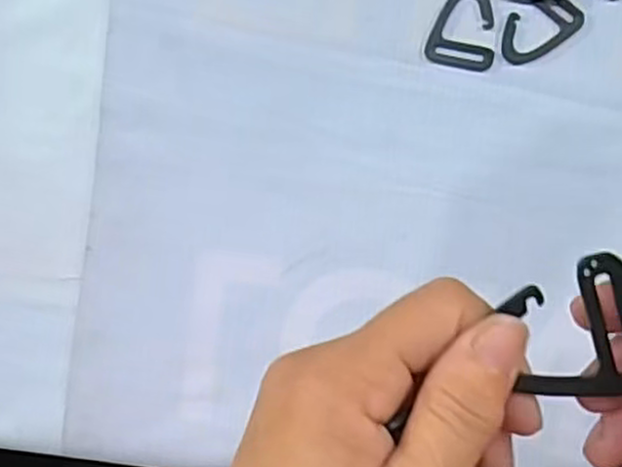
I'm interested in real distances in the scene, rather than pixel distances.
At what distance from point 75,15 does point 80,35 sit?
0.011m

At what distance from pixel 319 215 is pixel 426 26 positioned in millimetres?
117

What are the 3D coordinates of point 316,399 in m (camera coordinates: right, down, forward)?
(0.002, 0.039, 0.173)

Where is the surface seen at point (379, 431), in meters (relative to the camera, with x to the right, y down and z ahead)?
(0.016, 0.046, 0.172)

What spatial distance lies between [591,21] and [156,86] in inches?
9.32

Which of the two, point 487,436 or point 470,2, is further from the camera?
point 470,2

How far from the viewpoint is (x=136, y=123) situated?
16.49 inches

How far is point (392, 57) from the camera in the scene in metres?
0.398

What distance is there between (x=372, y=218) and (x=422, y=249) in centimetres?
3.2

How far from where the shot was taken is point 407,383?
179mm

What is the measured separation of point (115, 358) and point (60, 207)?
88mm

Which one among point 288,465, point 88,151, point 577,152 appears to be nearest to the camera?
point 288,465

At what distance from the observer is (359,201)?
16.01 inches

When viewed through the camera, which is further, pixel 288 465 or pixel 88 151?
pixel 88 151

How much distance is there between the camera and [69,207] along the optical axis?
421 millimetres

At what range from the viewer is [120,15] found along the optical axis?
1.368 ft

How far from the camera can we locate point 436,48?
0.392m

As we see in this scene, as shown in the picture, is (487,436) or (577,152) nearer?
(487,436)

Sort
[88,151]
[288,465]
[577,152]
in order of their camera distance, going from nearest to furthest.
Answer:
[288,465]
[577,152]
[88,151]

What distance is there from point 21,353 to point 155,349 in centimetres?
7.6

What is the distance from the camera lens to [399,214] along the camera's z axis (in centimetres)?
40.1

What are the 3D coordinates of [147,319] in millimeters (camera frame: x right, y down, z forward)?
(-89, 48, 420)

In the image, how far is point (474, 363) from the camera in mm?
173
